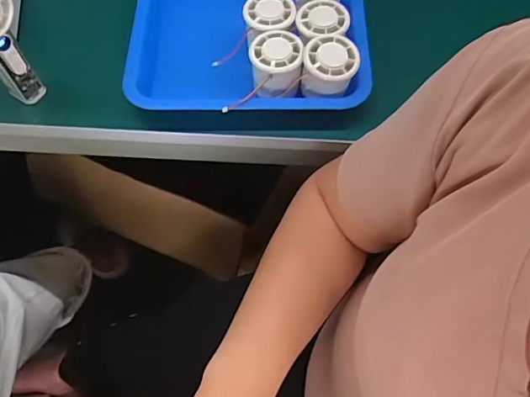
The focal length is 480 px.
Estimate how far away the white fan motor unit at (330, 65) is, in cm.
50.4
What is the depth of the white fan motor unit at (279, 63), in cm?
51.3
